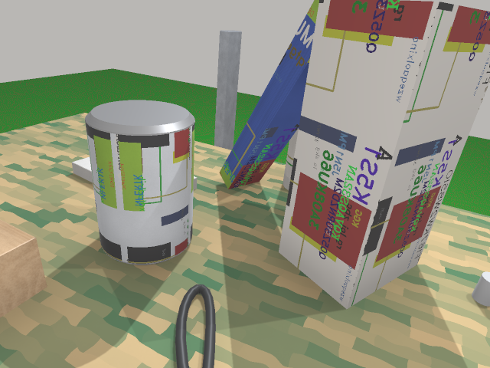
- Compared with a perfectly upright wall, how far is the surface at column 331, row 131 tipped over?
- 0°
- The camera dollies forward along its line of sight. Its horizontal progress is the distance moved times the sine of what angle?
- 63°
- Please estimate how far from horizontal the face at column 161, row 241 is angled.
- 90°
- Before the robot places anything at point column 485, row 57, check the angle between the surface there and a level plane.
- 90°
